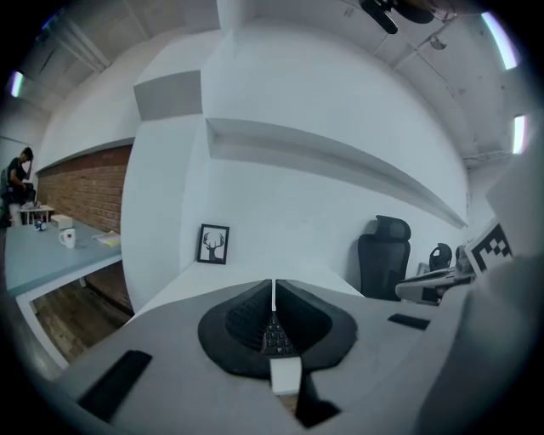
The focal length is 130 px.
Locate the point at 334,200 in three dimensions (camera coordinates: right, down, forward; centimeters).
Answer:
(37.8, -9.7, 75.3)

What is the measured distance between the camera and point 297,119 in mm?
536

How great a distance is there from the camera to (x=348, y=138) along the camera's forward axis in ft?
1.894

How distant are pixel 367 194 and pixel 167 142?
1219mm

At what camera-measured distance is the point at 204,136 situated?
525 millimetres

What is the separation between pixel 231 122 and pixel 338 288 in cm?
94.5

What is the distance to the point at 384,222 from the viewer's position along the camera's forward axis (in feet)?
2.342

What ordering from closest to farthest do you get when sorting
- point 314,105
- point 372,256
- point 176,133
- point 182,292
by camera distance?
point 182,292
point 176,133
point 314,105
point 372,256

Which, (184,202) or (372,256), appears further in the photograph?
(372,256)

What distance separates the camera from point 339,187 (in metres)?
0.755

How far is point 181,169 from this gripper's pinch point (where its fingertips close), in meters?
0.583

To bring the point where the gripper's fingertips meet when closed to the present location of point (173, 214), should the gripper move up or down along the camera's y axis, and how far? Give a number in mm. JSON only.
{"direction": "up", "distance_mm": 62}

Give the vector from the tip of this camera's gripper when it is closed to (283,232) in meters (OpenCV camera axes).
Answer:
(0.047, 0.036, 0.604)

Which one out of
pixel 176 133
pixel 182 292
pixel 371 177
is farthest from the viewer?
pixel 371 177

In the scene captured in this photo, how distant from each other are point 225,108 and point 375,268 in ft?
4.142

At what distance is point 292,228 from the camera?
72.1 centimetres

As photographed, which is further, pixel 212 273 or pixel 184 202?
pixel 212 273

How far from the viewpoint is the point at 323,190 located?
2.427ft

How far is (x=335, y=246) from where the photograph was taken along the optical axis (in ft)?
2.514

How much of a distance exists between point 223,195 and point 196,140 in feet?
0.995

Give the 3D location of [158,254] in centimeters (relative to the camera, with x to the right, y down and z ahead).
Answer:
(-51.8, 17.1, 45.2)

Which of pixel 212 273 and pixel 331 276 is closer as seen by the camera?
pixel 212 273

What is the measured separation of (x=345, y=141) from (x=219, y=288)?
90.3 centimetres

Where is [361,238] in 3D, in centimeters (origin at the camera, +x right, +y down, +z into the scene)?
(56.7, 14.1, 72.9)

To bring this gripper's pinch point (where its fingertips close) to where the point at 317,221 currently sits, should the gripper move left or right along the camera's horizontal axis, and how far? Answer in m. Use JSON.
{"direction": "right", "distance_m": 0.253}

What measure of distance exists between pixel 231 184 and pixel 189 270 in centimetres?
47.6

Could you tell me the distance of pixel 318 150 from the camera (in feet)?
2.369
